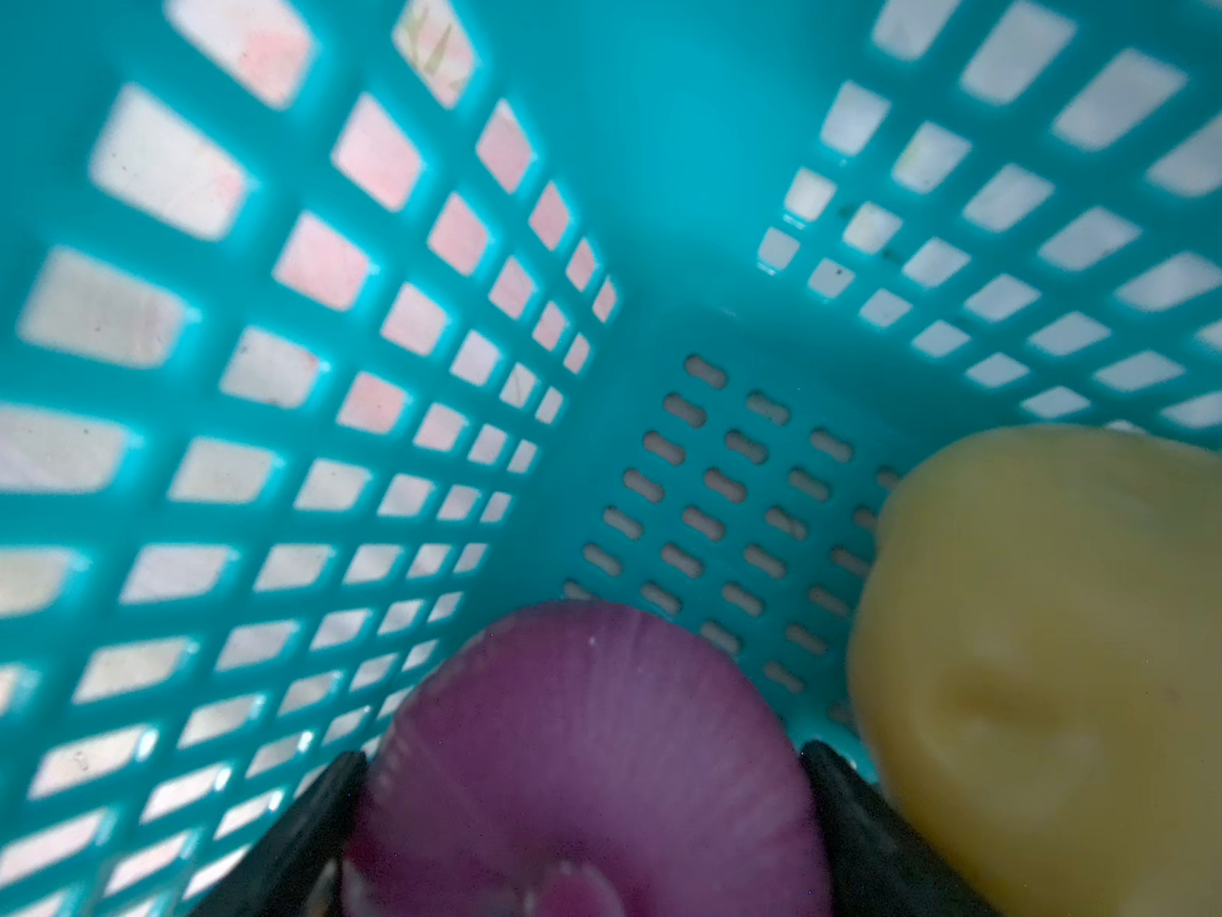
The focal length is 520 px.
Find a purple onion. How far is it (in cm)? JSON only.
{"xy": [584, 714], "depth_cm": 7.2}
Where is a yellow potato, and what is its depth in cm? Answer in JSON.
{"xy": [1073, 672], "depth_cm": 6.5}
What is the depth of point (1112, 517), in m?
0.070
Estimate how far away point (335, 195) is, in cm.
5.8
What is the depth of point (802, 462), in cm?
11.4
